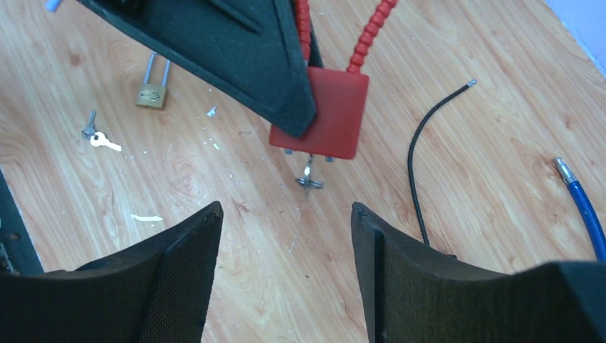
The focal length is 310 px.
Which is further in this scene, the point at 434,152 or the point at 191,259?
the point at 434,152

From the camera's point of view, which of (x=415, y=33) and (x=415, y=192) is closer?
(x=415, y=192)

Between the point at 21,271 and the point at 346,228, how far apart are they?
0.343 meters

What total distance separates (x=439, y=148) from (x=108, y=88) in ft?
1.307

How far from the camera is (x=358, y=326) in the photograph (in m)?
0.323

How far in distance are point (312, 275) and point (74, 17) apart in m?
0.417

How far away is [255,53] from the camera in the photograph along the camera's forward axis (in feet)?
0.338

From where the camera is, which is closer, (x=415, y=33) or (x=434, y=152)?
(x=434, y=152)

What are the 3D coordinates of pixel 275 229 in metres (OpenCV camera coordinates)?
(-0.027, 0.066, 0.337)

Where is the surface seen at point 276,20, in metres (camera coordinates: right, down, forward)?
(-0.008, -0.048, 0.099)

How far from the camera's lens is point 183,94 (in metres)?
0.361

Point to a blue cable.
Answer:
[583,207]

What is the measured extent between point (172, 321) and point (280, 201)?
10.00 inches

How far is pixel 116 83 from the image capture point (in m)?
0.357

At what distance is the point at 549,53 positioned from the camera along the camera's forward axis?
1.348 feet

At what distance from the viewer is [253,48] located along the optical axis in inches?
4.05

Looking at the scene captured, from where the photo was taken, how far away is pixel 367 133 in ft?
1.207

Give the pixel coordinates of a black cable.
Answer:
[410, 155]

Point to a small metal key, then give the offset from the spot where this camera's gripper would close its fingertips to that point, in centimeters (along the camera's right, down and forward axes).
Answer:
(309, 176), offset (1.6, -1.1, 20.2)

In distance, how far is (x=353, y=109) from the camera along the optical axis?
0.107 meters
